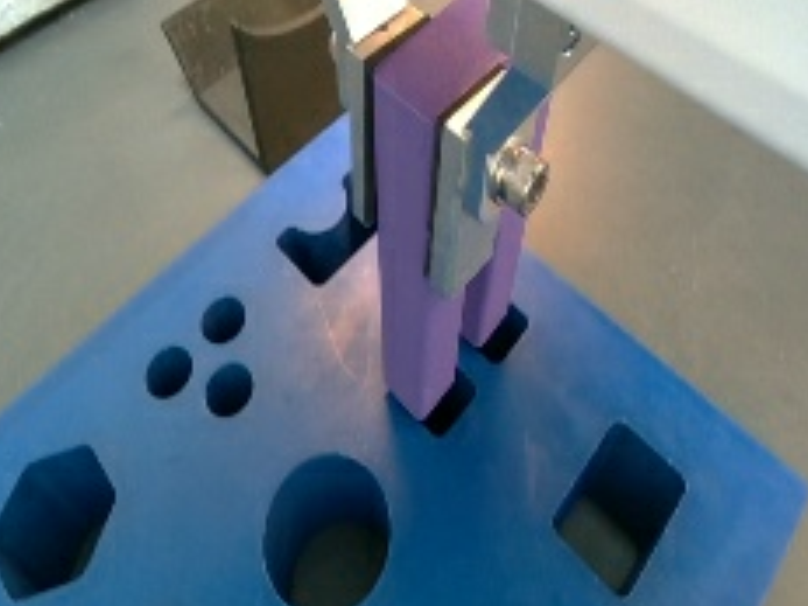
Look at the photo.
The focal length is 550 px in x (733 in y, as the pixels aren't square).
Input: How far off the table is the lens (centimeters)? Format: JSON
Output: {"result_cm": 22.7}
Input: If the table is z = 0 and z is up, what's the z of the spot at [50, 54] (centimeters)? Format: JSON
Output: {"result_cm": 0.0}
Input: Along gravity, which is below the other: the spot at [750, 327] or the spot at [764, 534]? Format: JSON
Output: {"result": "spot at [750, 327]"}
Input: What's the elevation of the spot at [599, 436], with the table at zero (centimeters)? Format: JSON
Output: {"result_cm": 4.9}
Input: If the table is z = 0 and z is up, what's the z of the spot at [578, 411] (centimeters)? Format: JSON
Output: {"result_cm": 4.9}
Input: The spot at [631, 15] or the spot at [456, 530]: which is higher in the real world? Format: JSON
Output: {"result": "spot at [631, 15]"}
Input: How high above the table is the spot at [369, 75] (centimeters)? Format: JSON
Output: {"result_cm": 15.0}
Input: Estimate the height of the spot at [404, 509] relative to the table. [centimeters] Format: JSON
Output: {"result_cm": 4.9}
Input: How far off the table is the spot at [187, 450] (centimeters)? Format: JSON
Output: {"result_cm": 4.9}
